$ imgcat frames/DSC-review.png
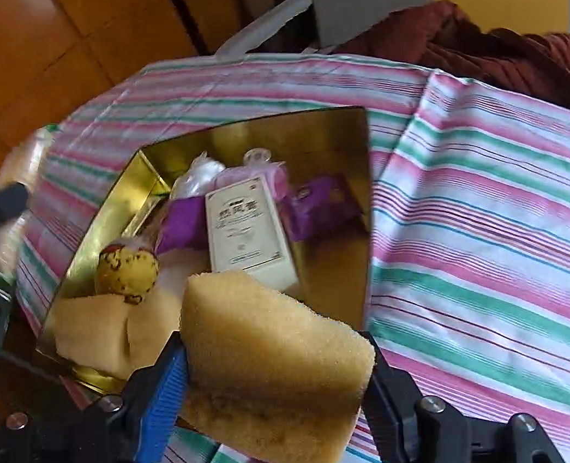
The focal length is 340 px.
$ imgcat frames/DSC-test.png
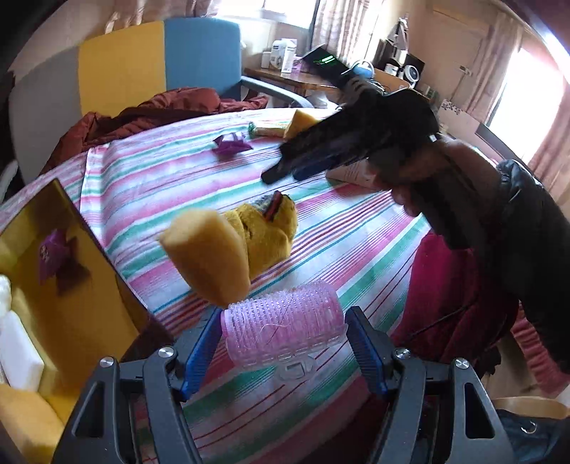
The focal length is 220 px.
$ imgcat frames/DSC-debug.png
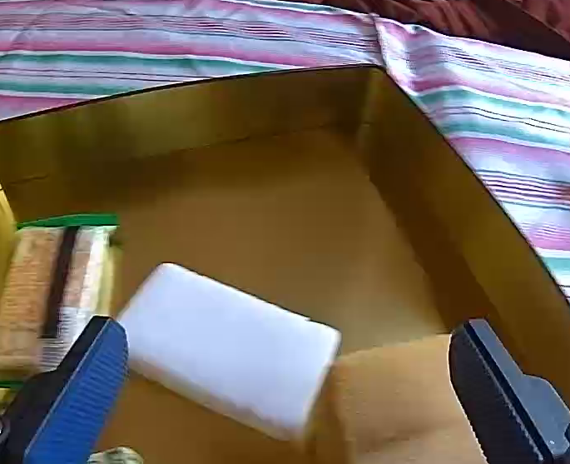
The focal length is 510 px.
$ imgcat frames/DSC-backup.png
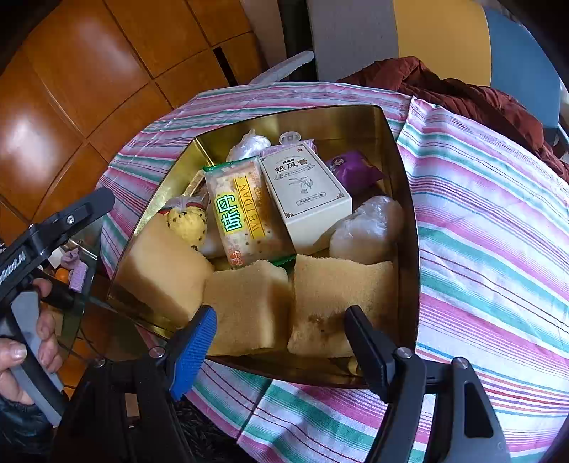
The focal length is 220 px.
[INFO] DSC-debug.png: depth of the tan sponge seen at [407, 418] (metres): 0.147
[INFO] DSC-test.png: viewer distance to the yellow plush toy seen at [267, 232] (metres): 0.171
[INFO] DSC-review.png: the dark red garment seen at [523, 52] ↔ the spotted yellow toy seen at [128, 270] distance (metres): 0.595
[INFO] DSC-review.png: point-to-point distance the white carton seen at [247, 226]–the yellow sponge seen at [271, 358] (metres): 0.151
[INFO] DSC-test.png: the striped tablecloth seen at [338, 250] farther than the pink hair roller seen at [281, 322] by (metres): 0.125
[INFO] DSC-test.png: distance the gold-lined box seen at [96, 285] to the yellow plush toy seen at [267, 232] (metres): 0.175
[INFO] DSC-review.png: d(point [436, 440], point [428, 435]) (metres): 0.005
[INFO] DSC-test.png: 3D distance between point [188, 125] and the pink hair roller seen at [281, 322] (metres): 0.443
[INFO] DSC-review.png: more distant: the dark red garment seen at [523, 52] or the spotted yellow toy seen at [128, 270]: dark red garment
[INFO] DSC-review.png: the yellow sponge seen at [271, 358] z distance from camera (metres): 0.093
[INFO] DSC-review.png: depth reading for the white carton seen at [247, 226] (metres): 0.237
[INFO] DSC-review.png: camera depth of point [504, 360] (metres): 0.178
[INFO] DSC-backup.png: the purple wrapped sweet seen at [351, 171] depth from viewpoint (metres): 0.189
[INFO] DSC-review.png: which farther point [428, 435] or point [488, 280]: point [488, 280]
